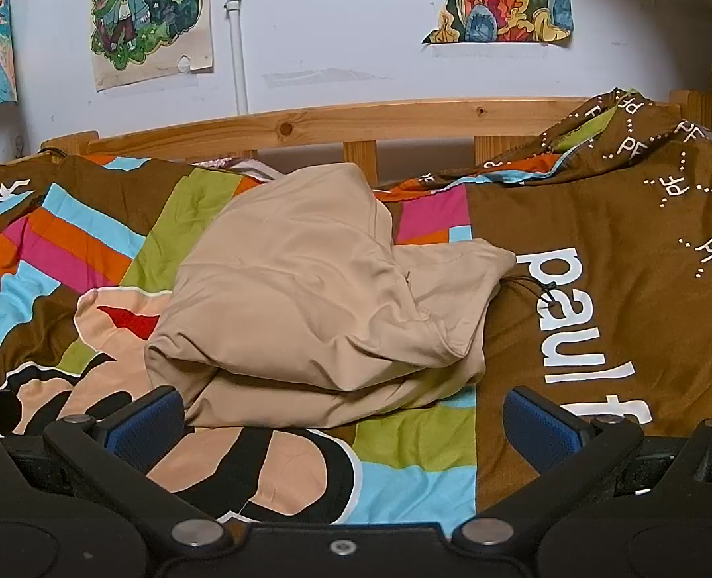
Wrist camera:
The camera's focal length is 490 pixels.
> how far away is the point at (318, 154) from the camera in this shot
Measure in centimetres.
72.7cm, roughly.
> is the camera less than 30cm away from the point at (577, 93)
no
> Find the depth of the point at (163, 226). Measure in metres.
About 0.603m.
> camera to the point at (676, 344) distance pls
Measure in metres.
0.327m.
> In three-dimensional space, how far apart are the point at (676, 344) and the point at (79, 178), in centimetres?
My estimate is 71.1cm.
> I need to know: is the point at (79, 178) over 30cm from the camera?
yes
